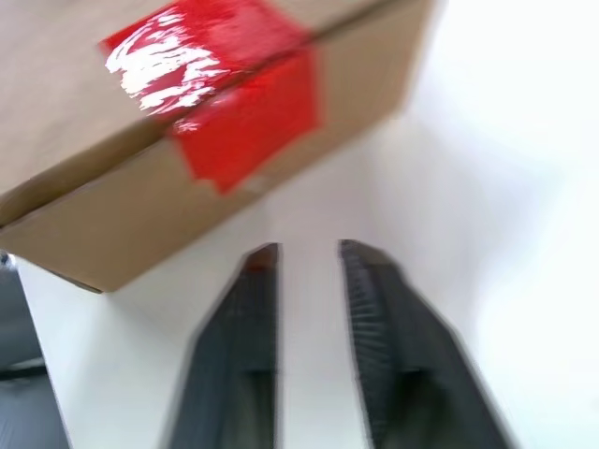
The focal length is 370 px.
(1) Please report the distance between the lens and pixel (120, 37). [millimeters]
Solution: 102
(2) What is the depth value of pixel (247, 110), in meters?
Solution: 0.10
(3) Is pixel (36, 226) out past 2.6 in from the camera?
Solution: Yep
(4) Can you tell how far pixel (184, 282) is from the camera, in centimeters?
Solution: 13
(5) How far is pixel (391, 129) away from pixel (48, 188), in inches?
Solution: 5
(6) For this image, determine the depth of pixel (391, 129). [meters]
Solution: 0.15
